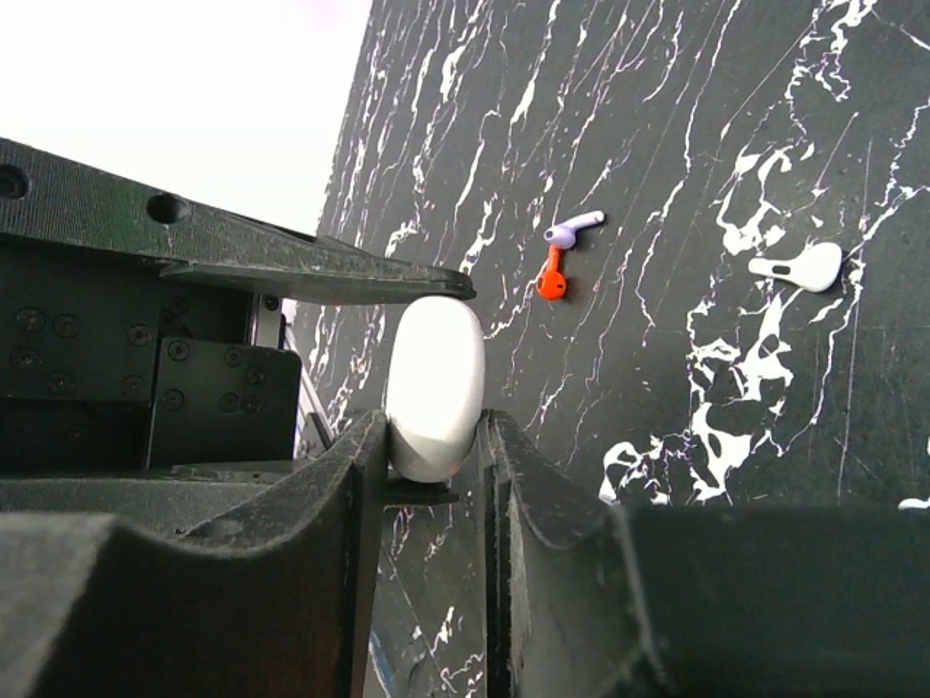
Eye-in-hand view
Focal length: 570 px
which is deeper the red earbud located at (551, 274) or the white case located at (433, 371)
The red earbud sits farther back.
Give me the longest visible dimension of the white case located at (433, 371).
0.046 meters, roughly.
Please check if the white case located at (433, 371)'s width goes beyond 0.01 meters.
Yes
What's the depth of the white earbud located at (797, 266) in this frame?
It's about 0.193 meters away.
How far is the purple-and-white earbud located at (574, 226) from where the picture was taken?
0.297 meters or so.
